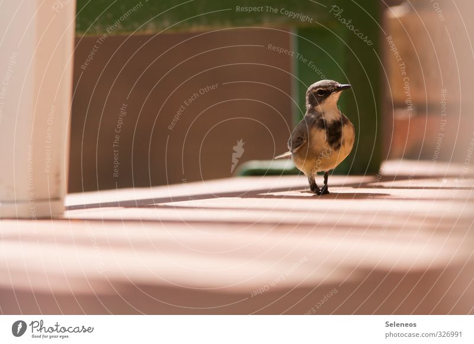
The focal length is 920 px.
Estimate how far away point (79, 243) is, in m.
0.70
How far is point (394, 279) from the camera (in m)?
0.65
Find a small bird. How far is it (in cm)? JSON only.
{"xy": [321, 134], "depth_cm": 84.6}
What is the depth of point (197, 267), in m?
0.67
